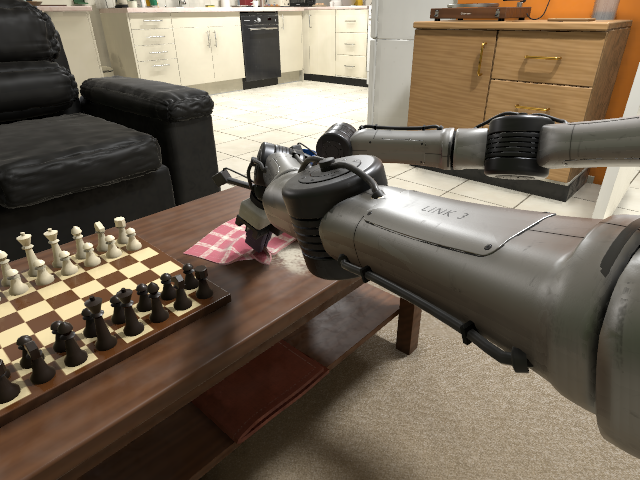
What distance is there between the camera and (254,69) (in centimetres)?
533.8

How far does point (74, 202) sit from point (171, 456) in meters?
1.12

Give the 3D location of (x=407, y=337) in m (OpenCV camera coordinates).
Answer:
(0.239, 0.266, 1.180)

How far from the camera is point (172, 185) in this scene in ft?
6.09

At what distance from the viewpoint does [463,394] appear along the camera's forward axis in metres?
1.08

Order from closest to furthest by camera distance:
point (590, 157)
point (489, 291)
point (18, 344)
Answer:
point (489, 291) → point (18, 344) → point (590, 157)

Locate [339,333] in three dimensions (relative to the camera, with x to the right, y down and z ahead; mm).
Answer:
(49, 233, 1078)

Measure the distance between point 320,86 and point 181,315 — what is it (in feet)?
17.63

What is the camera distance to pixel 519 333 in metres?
0.20

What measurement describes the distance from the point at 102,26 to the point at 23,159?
3905mm

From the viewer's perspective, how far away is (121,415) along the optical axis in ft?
1.68

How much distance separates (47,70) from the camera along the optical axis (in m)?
1.92

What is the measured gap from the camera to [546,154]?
0.65m

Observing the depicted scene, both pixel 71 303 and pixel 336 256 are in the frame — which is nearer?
pixel 336 256

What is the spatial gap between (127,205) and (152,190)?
0.385 feet

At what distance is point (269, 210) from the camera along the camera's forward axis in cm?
49.4

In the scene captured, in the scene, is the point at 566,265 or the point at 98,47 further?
the point at 98,47

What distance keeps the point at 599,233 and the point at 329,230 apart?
212 mm

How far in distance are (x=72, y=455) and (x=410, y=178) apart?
2.23m

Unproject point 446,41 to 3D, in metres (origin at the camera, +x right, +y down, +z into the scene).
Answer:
(0.641, -1.006, 2.193)

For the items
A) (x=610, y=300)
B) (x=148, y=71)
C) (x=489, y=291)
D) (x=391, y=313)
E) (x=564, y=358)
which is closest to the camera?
(x=610, y=300)

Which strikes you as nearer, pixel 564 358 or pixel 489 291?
pixel 564 358

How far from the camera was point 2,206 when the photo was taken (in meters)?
1.43
